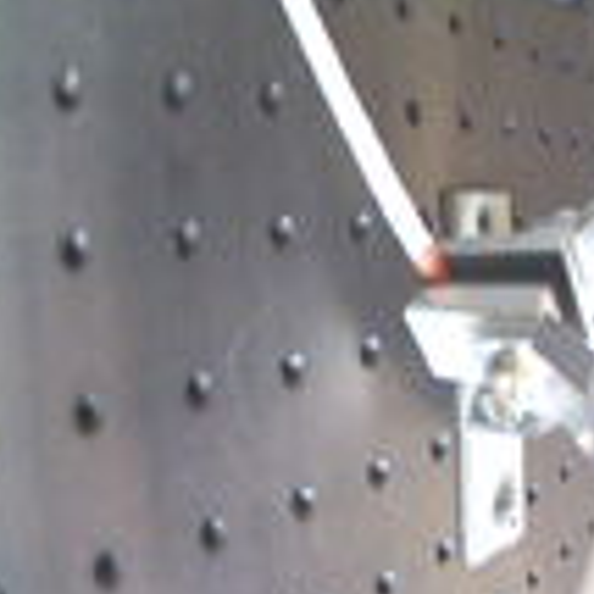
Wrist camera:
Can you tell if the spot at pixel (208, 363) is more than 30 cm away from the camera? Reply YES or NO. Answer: NO.
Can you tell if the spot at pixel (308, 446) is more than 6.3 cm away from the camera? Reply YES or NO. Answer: YES.
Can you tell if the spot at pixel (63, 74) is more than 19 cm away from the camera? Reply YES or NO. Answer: NO.
